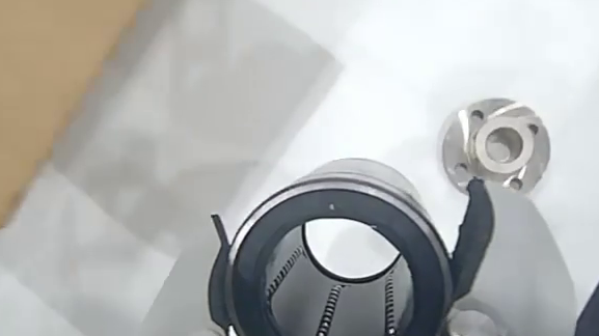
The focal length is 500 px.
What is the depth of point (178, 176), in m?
0.305
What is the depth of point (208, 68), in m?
0.302
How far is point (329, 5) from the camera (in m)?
0.293
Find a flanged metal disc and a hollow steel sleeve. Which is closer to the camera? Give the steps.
Flanged metal disc: pixel (497, 146), depth ≈ 26.0 cm
Hollow steel sleeve: pixel (327, 316), depth ≈ 12.0 cm
Depths: 12.0 < 26.0
Answer: hollow steel sleeve
